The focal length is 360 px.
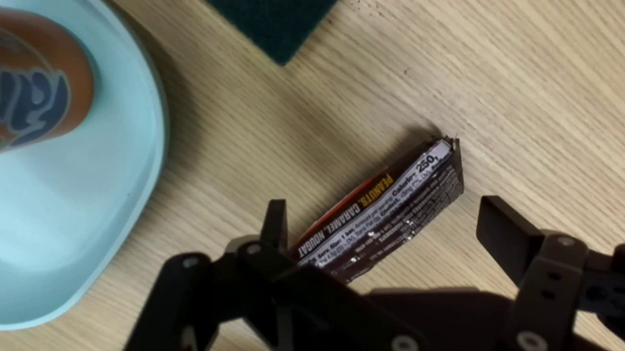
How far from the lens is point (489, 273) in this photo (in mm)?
204

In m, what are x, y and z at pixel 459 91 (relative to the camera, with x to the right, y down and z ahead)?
(0.070, -0.039, 0.173)

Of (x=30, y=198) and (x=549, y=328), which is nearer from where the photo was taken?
(x=549, y=328)

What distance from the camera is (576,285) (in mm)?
84

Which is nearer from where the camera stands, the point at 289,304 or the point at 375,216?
the point at 289,304

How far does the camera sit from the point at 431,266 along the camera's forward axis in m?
0.203

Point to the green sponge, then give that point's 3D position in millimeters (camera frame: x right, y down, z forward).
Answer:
[280, 24], at (-15, -61, 148)

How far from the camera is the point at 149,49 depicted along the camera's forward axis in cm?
16.9

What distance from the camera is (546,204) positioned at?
0.625ft

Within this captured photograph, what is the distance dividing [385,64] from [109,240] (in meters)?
0.169

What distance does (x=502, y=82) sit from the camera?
0.563 ft

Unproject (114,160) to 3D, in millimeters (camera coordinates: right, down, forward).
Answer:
(-104, -6, 184)

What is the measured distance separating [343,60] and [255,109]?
0.049 meters

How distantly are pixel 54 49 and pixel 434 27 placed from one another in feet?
0.532

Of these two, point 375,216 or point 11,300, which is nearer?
point 375,216

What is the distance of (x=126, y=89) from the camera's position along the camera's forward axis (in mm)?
173

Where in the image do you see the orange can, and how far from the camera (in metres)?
(44, 83), 0.134 metres

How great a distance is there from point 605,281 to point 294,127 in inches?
5.25

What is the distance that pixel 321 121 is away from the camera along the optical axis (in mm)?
178
